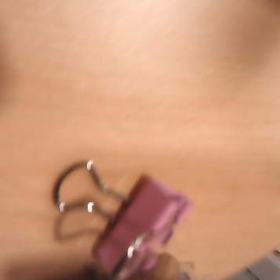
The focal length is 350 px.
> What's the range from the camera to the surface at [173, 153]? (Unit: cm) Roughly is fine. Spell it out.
ten centimetres
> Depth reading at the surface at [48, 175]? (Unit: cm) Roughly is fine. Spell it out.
nine centimetres
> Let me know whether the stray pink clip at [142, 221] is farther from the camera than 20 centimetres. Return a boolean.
false
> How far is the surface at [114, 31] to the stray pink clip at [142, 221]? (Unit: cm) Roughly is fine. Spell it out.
five centimetres
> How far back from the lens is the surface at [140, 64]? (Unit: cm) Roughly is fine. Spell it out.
nine centimetres
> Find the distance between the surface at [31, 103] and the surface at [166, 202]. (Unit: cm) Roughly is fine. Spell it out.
four centimetres
